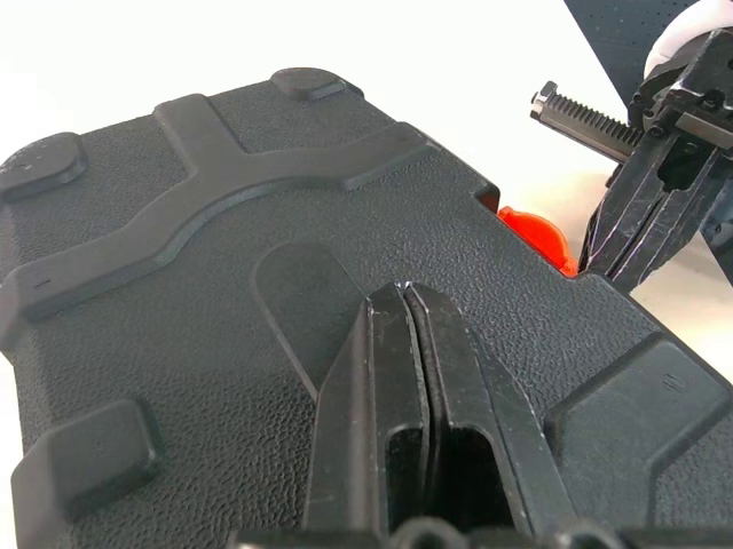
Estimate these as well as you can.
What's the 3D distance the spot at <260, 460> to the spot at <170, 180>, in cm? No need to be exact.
10 cm
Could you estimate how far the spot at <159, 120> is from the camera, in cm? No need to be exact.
16 cm
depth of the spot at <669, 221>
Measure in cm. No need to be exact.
14 cm
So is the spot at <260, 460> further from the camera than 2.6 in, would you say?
yes
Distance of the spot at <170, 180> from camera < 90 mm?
no
